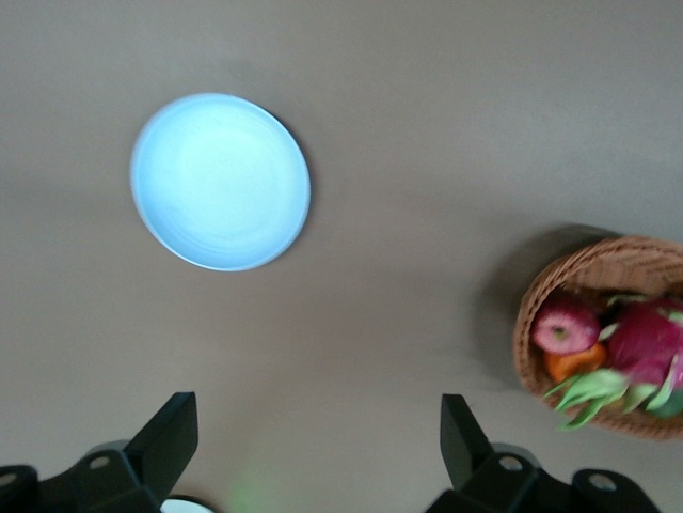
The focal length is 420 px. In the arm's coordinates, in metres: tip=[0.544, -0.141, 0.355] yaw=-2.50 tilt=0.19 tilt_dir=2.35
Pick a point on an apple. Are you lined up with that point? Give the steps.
Apple: at (566, 324)
Where the gripper would land: (328, 230)
Offset right in the picture ≈ 0.264 m
Offset up in the picture ≈ -0.095 m
Picture right, in the arm's axes = (cos(yaw), sin(yaw)) = (cos(-2.50), sin(-2.50)) = (-0.801, -0.598)
Picture up, in the arm's axes = (-sin(yaw), cos(yaw)) = (0.598, -0.801)
Move = offset right · picture right + offset up · picture up = 0.264 · (-0.801, -0.598) + (-0.095) · (0.598, -0.801) = (-0.268, -0.082) m
Target = tip + move = (0.544, -0.141) + (-0.268, -0.082) = (0.276, -0.223) m
Distance to move = √((-0.268)² + (-0.082)²) = 0.280 m
Lined up (within 0.02 m)? 0.280 ≥ 0.02, so no
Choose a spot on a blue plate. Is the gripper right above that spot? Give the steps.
Blue plate: at (221, 180)
Where the gripper would land: (328, 230)
Offset right in the picture ≈ -0.123 m
Offset up in the picture ≈ 0.066 m
Picture right, in the arm's axes = (cos(yaw), sin(yaw)) = (cos(-2.50), sin(-2.50)) = (-0.801, -0.598)
Picture up, in the arm's axes = (-sin(yaw), cos(yaw)) = (0.598, -0.801)
Move = offset right · picture right + offset up · picture up = -0.123 · (-0.801, -0.598) + 0.066 · (0.598, -0.801) = (0.138, 0.021) m
Target = tip + move = (0.544, -0.141) + (0.138, 0.021) = (0.682, -0.120) m
Distance to move = √(0.138² + 0.021²) = 0.140 m
Lined up (within 0.02 m)? 0.140 ≥ 0.02, so no
